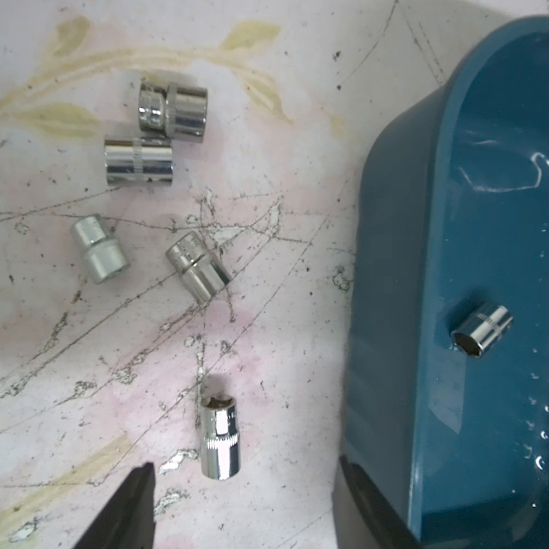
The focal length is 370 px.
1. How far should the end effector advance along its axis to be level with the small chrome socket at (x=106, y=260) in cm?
6.6 centimetres
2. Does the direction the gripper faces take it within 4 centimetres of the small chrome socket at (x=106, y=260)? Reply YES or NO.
NO
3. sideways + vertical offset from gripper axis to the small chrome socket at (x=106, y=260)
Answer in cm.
5.3 centimetres left, 3.1 centimetres up
